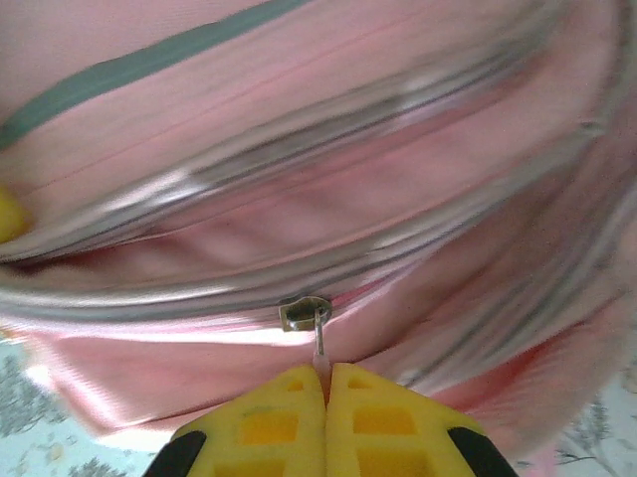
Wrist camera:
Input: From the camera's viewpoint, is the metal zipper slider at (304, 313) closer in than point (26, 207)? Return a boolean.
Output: True
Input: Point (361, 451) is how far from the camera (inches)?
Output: ~2.3 inches
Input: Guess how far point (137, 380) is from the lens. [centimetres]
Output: ~11.1 centimetres
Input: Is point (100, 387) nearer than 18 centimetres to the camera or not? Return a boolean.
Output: True
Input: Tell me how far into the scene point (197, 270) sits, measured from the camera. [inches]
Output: ~4.1 inches
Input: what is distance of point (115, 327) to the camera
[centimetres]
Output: ~9.9 centimetres
